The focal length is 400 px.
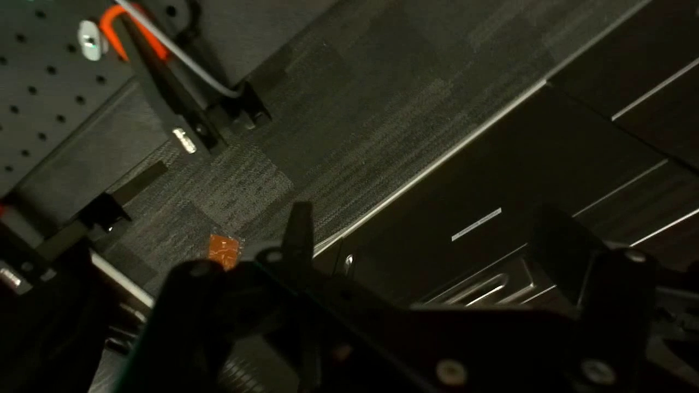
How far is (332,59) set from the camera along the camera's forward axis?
1.094 metres

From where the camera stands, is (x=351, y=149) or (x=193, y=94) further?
(x=351, y=149)

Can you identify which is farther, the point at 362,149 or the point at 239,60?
the point at 362,149

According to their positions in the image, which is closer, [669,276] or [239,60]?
[669,276]

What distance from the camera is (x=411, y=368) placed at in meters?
0.069

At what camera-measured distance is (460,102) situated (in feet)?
3.646

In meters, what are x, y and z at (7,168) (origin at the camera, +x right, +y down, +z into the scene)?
(-0.256, -0.021, 0.299)

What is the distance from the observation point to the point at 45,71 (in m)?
0.263

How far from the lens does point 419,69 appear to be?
1080 mm

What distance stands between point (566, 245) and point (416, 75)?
1.019 meters

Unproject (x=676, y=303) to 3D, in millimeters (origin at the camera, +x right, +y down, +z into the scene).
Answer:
(91, 30, 112)

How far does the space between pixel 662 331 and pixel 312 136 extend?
44.14 inches

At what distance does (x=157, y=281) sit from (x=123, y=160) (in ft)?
4.564

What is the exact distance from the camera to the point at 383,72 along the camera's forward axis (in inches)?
43.00

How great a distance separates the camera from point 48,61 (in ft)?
0.855

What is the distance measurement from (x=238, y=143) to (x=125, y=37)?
1.009 metres

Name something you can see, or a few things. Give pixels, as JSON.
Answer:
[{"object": "orange scrap", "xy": [224, 251]}, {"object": "silvery handle", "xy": [485, 286]}]

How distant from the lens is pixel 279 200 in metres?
1.298
